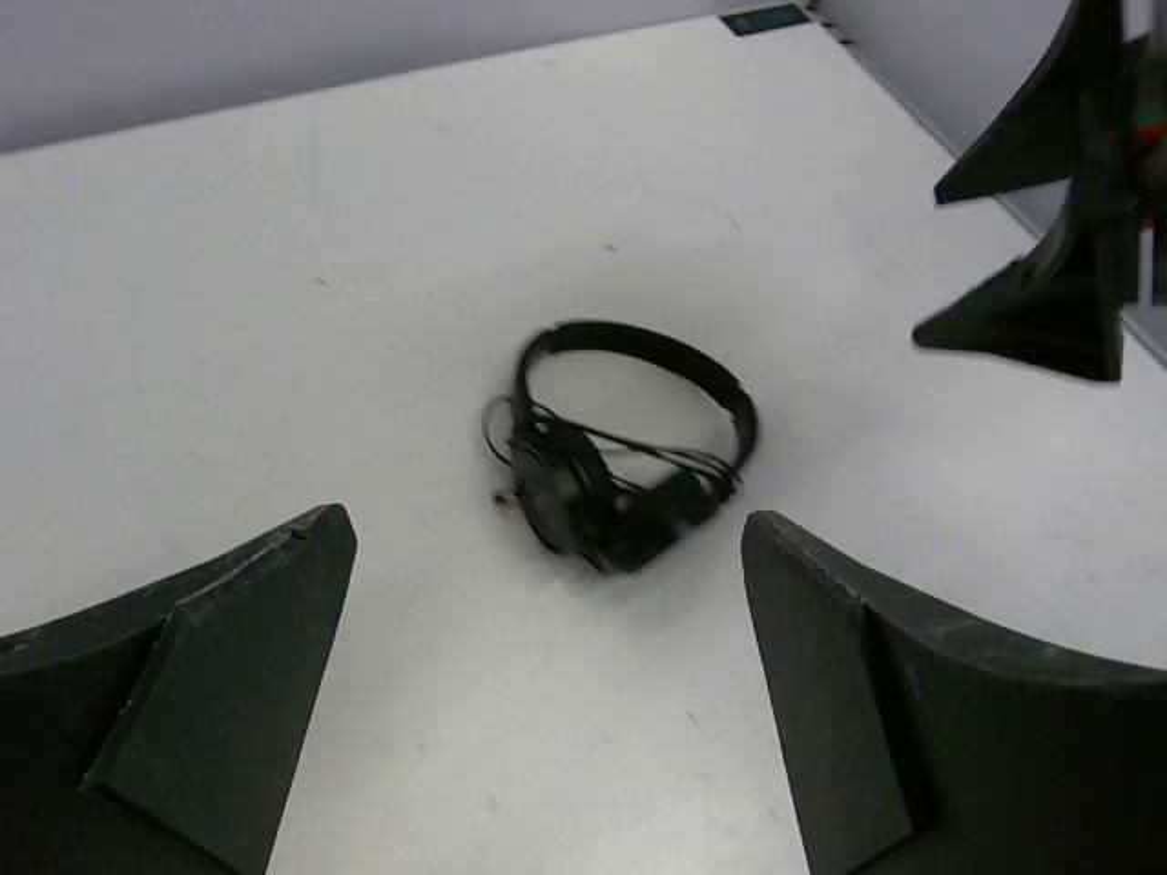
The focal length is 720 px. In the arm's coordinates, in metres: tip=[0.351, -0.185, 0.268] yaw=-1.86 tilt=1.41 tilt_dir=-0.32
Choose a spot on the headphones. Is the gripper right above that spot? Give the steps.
Headphones: at (569, 489)
Where the gripper would land: (457, 716)
Error right in the picture ≈ 0.044 m
Error up in the picture ≈ 0.103 m
Picture right, in the arm's axes = (cos(yaw), sin(yaw)) = (cos(-1.86), sin(-1.86)) = (-0.285, -0.958)
Picture up, in the arm's axes = (-sin(yaw), cos(yaw)) = (0.958, -0.285)
Move = error right × picture right + error up × picture up = 0.044 × (-0.285, -0.958) + 0.103 × (0.958, -0.285) = (0.086, -0.072) m
New position = tip + move = (0.351, -0.185) + (0.086, -0.072) = (0.437, -0.257) m
Length of the move = √(0.086² + (-0.072)²) = 0.112 m
Lined up (within 0.02 m)? 0.112 ≥ 0.02, so no
